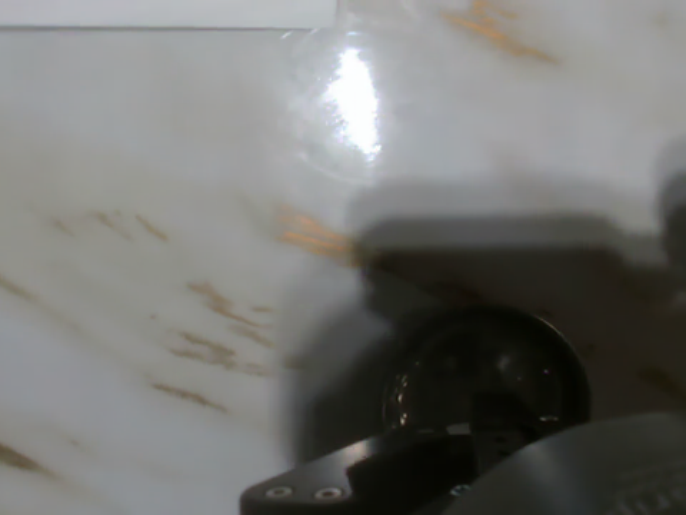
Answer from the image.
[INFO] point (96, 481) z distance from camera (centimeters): 25
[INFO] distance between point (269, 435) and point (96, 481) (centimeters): 7
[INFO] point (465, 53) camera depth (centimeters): 23
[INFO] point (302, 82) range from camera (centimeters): 23
